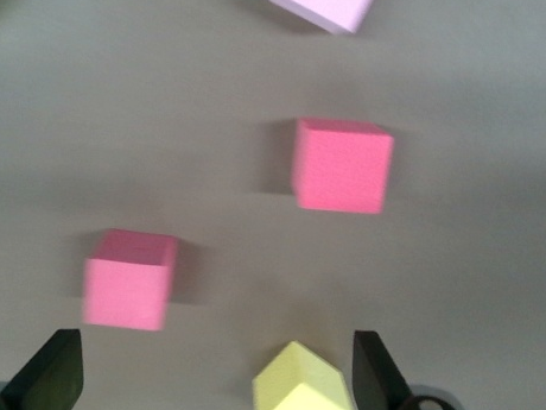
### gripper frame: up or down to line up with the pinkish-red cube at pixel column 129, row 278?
Down.

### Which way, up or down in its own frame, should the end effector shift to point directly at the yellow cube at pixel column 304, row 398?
Down.

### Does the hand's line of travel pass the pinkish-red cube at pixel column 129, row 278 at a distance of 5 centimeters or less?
No.

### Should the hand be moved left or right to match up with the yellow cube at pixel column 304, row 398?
Right.

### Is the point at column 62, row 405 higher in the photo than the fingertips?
No.

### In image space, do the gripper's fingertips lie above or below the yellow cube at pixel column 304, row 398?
Above.

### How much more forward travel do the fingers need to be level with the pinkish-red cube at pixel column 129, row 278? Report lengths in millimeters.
195 millimeters.

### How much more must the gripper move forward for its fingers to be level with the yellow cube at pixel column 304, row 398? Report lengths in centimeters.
22.0 centimeters.

